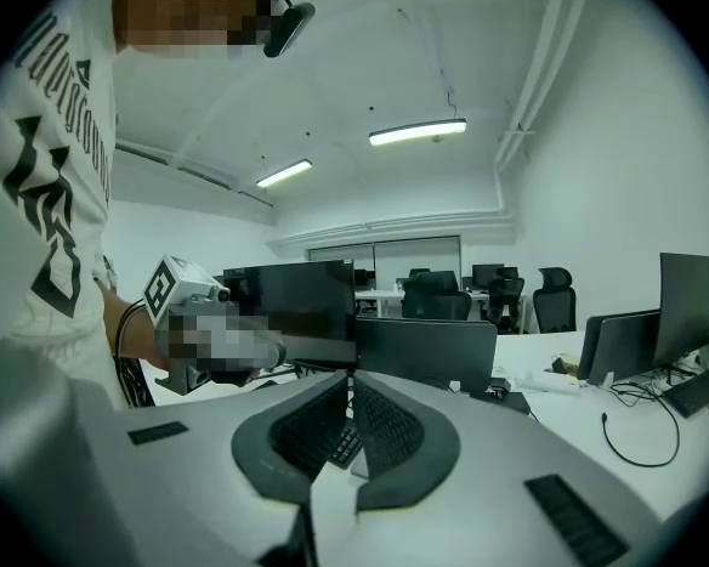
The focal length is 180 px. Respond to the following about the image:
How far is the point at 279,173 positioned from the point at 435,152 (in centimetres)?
267.9

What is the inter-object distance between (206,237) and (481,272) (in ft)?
16.654

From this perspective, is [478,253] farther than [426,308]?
Yes

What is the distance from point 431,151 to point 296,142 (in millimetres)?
2332

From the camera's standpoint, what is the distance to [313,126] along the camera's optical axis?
7.486 feet

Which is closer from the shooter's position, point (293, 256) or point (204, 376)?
point (204, 376)

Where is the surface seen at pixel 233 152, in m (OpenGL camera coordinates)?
(-2.162, 2.361, -2.524)

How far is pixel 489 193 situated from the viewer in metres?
2.494

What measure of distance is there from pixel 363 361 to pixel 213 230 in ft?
13.087

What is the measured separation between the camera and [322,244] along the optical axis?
4185 millimetres

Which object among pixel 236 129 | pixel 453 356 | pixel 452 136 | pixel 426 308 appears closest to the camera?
pixel 453 356

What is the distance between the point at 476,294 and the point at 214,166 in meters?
5.405

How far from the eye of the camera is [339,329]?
53.9 cm

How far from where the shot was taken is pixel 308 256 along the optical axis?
4549mm

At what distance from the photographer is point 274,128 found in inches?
86.47

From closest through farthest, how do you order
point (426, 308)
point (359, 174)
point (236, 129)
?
point (426, 308), point (236, 129), point (359, 174)

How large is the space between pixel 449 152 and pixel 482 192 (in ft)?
2.990

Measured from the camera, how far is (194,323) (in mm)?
165

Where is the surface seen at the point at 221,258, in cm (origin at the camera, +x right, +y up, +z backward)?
(-269.2, 51.8, -322.6)

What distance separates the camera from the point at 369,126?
2.306 meters

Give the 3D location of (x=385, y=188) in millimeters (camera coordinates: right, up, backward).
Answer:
(582, 1772, -3193)

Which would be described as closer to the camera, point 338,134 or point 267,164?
point 338,134

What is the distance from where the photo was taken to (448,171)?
271.9cm
